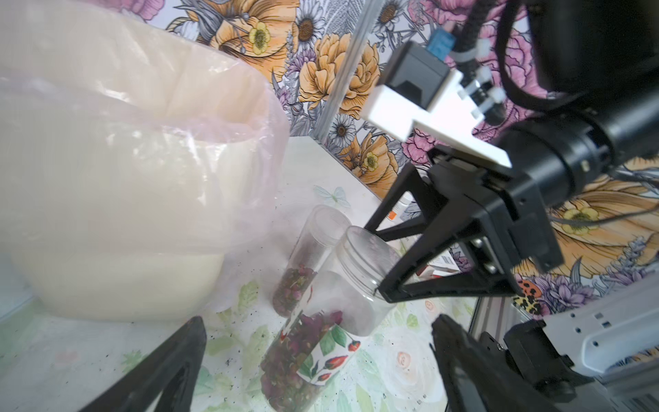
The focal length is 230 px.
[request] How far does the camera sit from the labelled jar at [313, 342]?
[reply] 19.0 centimeters
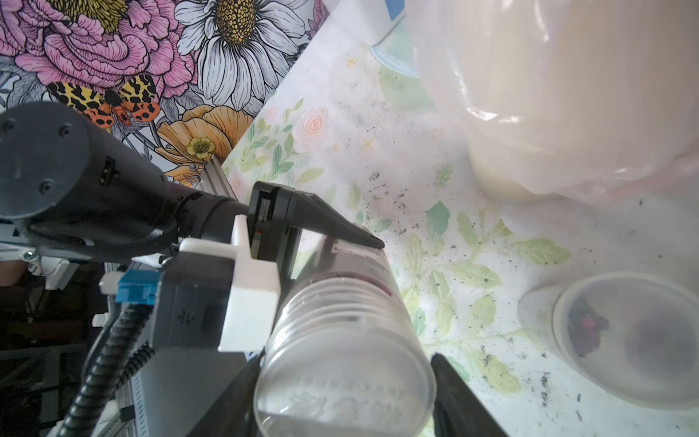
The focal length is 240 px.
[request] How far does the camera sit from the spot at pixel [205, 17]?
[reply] 45.8 centimeters
